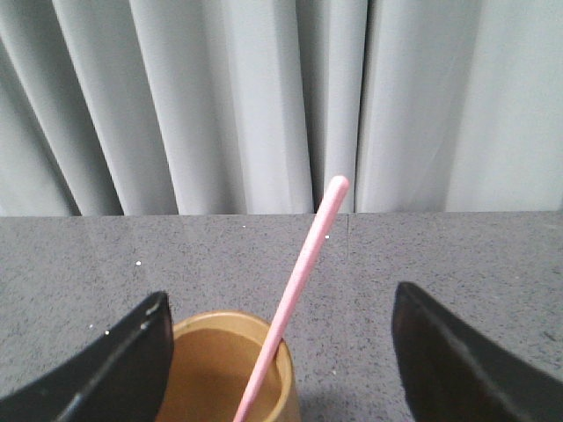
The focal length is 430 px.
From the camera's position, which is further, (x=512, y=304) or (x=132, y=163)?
(x=132, y=163)

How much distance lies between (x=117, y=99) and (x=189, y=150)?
10.8cm

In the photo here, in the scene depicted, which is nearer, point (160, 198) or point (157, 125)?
point (157, 125)

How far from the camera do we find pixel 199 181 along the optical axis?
57.1 centimetres

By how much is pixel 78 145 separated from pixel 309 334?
15.74 inches

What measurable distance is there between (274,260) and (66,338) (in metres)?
0.221

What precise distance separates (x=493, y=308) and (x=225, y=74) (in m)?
0.375

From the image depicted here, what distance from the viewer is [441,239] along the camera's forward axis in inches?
19.21

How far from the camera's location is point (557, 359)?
0.344m

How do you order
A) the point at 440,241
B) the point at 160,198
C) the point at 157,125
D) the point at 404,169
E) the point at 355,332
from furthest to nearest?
the point at 160,198, the point at 157,125, the point at 404,169, the point at 440,241, the point at 355,332

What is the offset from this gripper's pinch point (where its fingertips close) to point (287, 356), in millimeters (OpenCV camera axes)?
(1, 45, 99)

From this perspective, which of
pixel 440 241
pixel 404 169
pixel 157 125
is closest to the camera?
pixel 440 241

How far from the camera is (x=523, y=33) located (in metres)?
0.443

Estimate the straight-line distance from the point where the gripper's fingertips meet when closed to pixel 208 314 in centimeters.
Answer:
14.0

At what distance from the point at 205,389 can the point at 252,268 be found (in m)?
0.221

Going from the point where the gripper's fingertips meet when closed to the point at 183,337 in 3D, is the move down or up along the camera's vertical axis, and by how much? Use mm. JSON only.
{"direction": "down", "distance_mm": 44}

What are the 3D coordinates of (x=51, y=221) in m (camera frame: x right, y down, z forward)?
(-0.320, 0.029, 0.615)

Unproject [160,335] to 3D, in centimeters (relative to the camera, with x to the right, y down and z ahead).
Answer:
(-2.7, 3.1, 10.0)

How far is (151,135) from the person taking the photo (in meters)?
0.575

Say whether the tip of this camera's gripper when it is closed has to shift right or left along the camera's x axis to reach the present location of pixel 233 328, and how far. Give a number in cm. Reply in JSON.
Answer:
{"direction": "left", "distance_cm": 2.8}

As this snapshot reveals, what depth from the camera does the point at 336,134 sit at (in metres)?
0.498

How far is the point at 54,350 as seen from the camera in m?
0.409

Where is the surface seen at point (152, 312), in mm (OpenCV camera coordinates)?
(-28, 25, 98)

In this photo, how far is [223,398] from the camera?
268 millimetres

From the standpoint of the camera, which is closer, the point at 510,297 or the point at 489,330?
the point at 489,330

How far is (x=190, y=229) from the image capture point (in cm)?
55.8

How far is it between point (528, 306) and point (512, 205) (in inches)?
7.04
